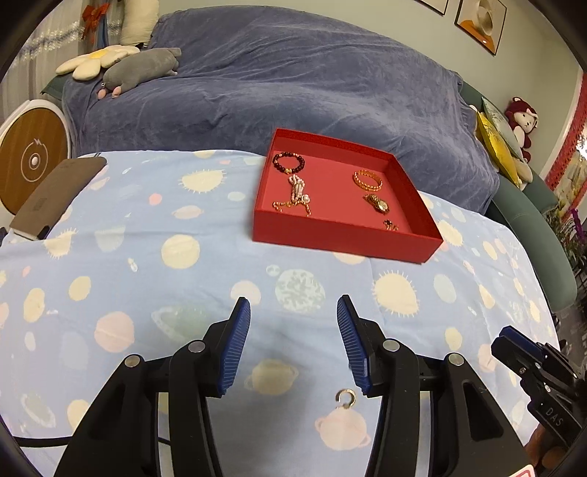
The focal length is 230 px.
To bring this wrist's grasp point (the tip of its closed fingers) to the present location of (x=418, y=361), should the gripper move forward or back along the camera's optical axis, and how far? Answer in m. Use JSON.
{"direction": "back", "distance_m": 0.066}

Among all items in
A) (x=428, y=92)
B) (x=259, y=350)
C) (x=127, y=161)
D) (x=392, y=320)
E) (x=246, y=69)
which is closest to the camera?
(x=259, y=350)

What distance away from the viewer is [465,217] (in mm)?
425

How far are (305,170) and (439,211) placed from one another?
0.965ft

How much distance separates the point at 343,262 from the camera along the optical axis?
0.265 metres

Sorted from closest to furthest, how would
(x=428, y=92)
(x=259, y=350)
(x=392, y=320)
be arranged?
(x=259, y=350) → (x=392, y=320) → (x=428, y=92)

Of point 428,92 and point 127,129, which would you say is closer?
point 127,129

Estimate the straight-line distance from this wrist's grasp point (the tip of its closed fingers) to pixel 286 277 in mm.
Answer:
107

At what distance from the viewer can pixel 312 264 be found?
25.5cm

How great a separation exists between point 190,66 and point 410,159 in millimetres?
1201

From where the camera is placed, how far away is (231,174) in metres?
0.333

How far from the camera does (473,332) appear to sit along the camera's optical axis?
0.229 meters

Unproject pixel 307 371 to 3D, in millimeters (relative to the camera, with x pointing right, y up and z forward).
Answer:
(11, -108, 177)

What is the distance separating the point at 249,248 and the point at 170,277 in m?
0.093

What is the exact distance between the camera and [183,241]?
23.7cm

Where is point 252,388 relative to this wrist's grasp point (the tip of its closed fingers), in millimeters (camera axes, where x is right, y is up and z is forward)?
(-34, -81, 28)

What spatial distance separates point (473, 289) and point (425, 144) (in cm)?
74.4

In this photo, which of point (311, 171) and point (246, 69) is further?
point (246, 69)

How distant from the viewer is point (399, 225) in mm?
333

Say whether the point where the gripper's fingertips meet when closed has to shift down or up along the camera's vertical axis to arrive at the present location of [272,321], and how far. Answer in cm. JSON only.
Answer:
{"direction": "down", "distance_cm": 3.5}

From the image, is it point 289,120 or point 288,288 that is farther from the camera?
point 289,120

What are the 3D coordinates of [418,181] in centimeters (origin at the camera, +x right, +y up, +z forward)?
(51.9, 27.2, 82.6)

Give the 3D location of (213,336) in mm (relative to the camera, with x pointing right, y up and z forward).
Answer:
(-33, -36, 83)

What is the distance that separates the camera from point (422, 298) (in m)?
0.252

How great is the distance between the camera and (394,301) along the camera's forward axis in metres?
0.242

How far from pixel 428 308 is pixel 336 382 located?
0.156m

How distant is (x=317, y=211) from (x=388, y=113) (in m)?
0.880
